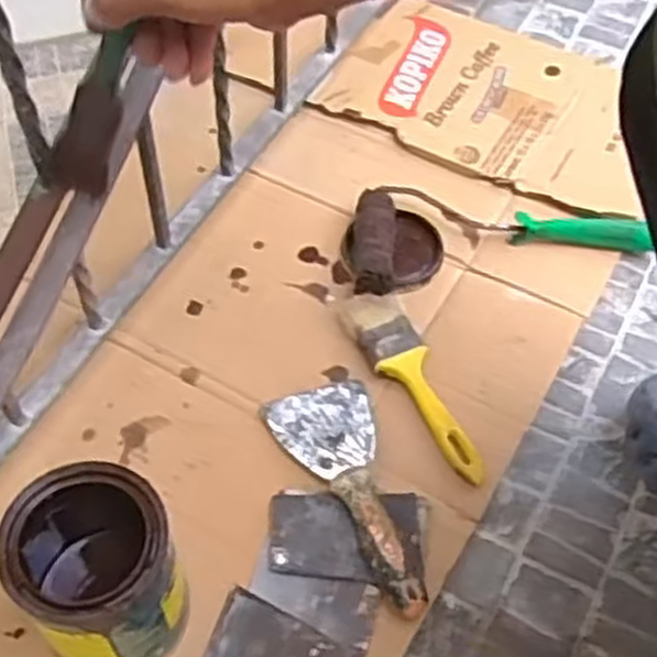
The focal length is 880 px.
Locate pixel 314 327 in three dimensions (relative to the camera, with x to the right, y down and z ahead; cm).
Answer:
(-1.3, -0.1, 80.6)

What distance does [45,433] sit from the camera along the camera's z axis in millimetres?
722

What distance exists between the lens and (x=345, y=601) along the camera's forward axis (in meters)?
0.646

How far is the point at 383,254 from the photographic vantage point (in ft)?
2.649

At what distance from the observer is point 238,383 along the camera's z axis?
0.770m

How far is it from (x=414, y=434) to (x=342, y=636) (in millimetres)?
180

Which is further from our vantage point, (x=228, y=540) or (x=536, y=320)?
(x=536, y=320)

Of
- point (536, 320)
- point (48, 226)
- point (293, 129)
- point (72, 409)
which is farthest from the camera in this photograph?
point (293, 129)

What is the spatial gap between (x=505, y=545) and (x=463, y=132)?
0.464m

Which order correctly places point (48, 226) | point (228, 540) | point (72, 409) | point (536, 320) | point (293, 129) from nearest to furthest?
point (48, 226), point (228, 540), point (72, 409), point (536, 320), point (293, 129)

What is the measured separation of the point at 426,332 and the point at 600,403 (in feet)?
0.535

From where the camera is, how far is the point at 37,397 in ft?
2.285

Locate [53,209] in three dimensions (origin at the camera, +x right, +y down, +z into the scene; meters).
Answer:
(-0.191, -0.082, 0.605)

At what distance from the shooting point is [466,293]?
32.67 inches

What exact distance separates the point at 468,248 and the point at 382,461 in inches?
10.59

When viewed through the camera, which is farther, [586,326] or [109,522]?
[586,326]

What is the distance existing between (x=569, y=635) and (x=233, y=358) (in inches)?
14.13

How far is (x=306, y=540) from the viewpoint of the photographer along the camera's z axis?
2.187ft

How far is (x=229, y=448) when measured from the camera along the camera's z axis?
2.375 ft

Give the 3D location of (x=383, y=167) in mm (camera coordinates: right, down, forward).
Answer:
(57, -168, 937)

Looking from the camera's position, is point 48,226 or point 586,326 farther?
point 586,326

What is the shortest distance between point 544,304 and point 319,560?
1.115 feet

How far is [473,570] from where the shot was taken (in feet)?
2.226
